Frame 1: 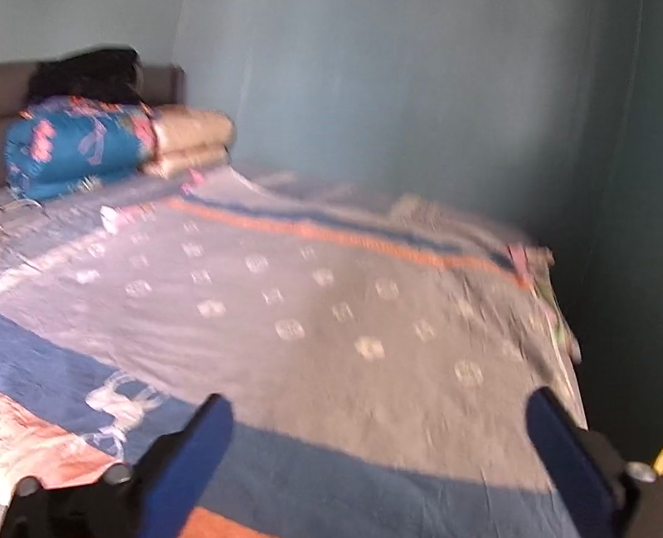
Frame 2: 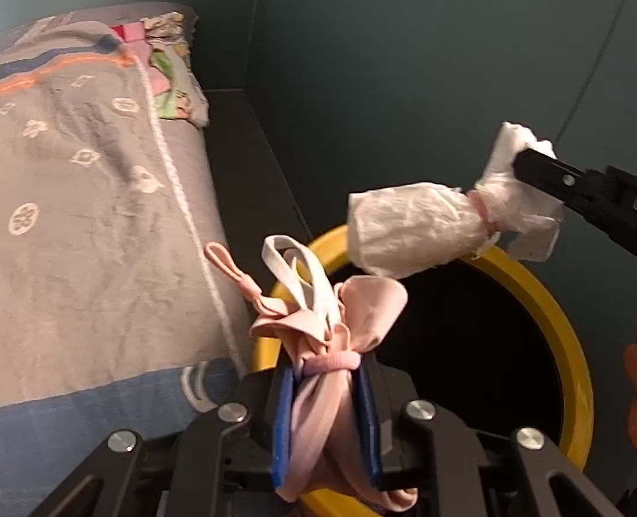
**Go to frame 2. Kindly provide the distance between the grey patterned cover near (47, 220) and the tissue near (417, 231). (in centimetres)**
Close to 37.0 cm.

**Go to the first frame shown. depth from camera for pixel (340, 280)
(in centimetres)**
76.1 cm, roughly.

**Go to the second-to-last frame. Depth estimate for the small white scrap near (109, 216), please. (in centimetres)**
That's 89.4 cm.

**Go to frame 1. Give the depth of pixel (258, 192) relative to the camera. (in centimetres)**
Roughly 121.8 cm from the viewpoint.

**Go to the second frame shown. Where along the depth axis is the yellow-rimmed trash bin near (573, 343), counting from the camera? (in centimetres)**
About 25.4 cm.

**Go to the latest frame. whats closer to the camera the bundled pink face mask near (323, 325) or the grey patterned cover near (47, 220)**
That would be the bundled pink face mask.

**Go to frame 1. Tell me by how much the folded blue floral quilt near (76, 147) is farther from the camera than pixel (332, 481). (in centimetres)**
The gap is 77.4 cm.

